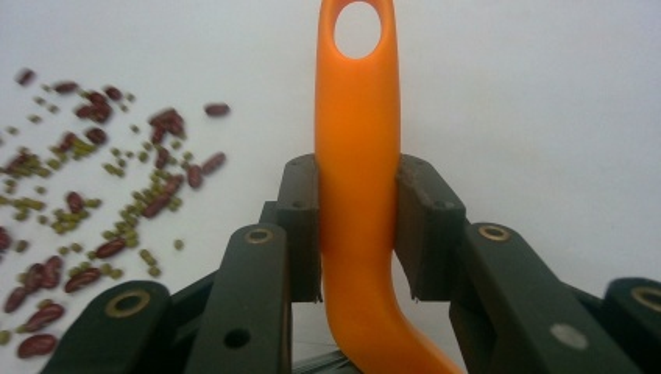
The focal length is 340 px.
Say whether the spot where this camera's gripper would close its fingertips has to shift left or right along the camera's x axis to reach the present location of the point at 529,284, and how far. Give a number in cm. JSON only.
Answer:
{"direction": "right", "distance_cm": 2.6}

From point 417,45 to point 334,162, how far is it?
180mm

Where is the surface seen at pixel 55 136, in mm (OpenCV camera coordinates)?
(-178, -33, 218)

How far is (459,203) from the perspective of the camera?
0.250ft

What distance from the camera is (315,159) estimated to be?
9.4cm

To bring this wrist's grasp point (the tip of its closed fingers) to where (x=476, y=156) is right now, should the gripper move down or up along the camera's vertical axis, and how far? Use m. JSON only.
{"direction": "up", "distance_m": 0.022}

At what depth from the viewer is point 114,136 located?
8.35 inches

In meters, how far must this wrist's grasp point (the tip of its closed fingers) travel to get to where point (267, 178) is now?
0.084

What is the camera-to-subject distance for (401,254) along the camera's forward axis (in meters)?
0.089

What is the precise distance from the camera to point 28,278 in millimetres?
167

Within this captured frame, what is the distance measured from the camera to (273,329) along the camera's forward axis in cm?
5.0

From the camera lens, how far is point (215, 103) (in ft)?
0.719

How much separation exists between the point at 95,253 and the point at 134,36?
18.8cm

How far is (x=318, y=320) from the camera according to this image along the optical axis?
0.465 ft

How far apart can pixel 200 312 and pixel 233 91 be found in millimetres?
183

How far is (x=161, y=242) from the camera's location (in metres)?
0.170

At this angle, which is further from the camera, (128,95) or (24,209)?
(128,95)

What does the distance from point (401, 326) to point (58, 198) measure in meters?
0.202

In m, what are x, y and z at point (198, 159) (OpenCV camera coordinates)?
(-0.076, -0.016, 0.195)

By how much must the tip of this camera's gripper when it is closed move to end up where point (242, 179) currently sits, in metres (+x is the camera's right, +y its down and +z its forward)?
(-0.057, -0.010, 0.073)

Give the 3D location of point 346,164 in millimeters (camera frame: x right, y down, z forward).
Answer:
(4, -6, 86)

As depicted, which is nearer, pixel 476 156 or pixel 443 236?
pixel 443 236

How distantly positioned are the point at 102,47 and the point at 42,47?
0.054 metres

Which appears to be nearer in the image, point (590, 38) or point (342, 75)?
point (342, 75)

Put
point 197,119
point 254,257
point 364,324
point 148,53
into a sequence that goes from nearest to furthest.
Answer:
point 254,257, point 364,324, point 197,119, point 148,53

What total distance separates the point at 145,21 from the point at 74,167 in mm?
150

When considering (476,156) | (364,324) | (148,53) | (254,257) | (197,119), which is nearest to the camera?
(254,257)
